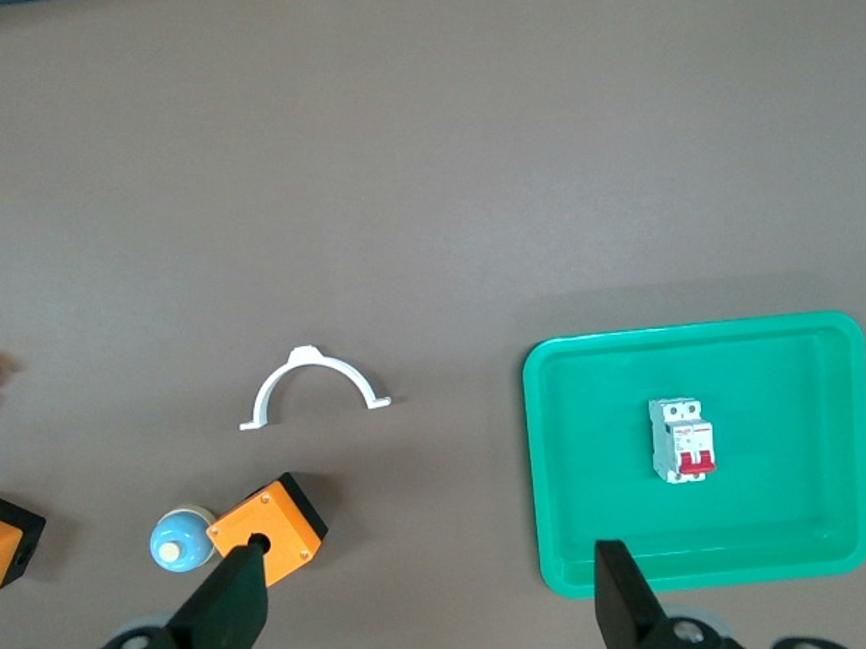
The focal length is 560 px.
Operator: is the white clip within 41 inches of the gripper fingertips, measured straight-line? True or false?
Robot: True
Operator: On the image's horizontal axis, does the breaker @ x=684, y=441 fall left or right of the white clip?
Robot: Right
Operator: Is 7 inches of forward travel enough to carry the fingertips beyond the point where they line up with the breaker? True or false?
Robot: False
